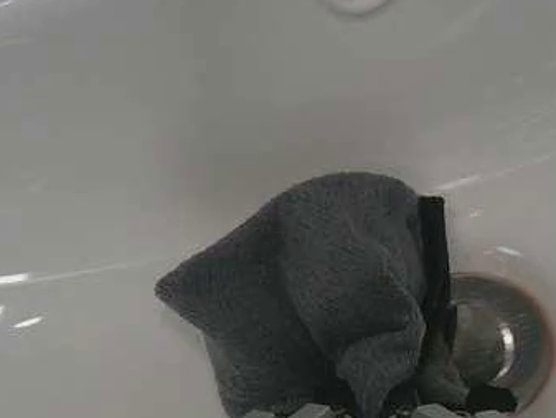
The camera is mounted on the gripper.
Query: how far away is point (99, 362) from the camera in this shot
(in meters)
Result: I'd say 0.271 metres.
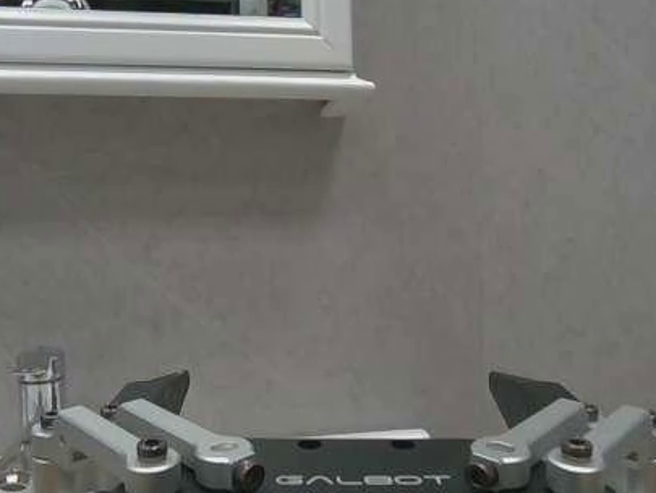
Query: how far away is point (143, 213) from the camera in this shot
(in meters)
Result: I'd say 0.683 metres.
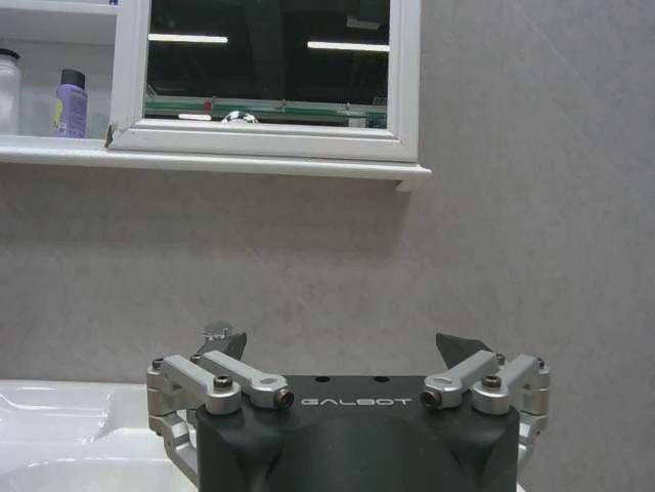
Query: how far away is point (267, 275) from the camera in this shot
(in meters)
Result: I'd say 0.715 metres.
